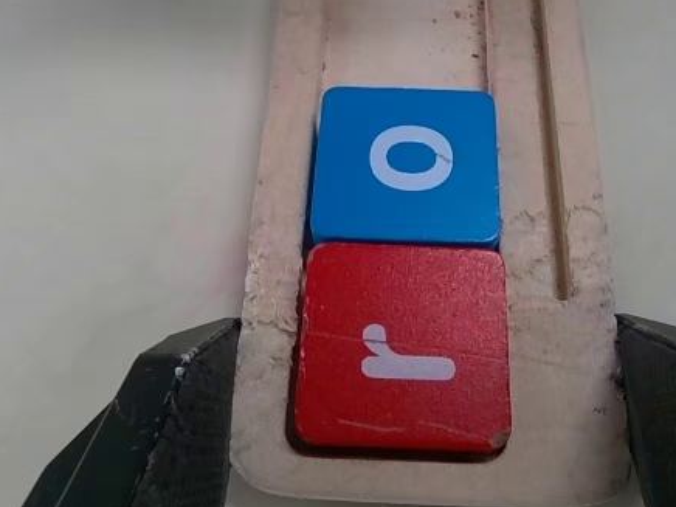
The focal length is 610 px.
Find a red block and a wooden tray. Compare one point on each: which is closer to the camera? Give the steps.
Red block: pixel (405, 369), depth ~ 9.4 cm
Wooden tray: pixel (433, 3), depth ~ 13.1 cm
Comparison: 9.4 < 13.1
Closer to the camera: red block
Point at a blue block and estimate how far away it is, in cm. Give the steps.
Location: (405, 166)
Opposite edges: (314, 164), (496, 168)
Apparent size = sqrt((496 - 314)**2 + (168 - 164)**2) = 182 px
True size ~ 3.1 cm
Depth = focal length * true size / apparent size = 610 * 3.1 / 182 = 10.4 cm
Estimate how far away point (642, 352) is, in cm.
8.9
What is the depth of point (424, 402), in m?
0.092
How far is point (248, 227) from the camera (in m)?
0.113
